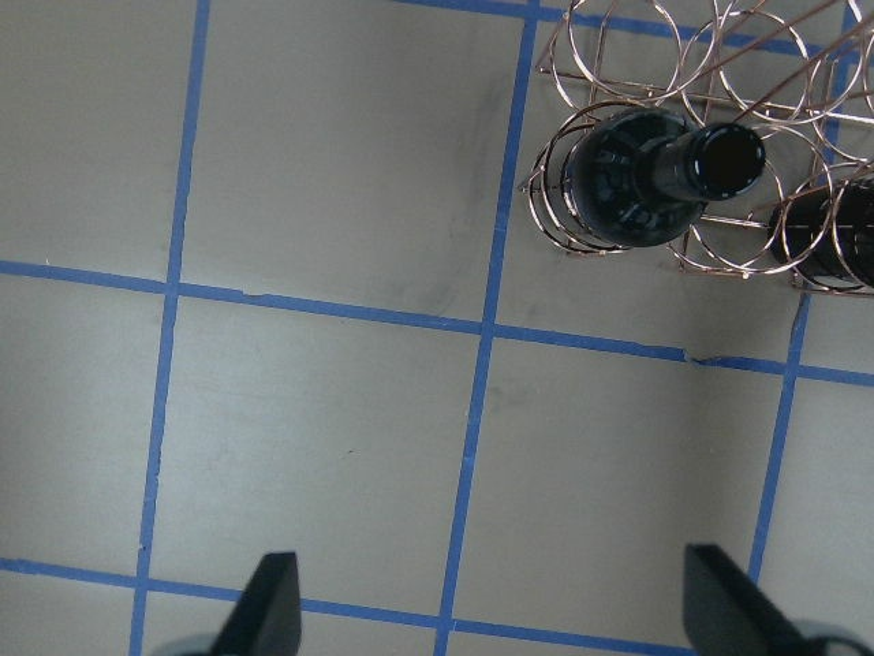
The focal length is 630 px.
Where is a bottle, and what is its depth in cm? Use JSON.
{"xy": [642, 178], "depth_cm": 29.1}
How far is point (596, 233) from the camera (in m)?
0.34
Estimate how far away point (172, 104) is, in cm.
47.5
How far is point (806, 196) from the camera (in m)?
0.42
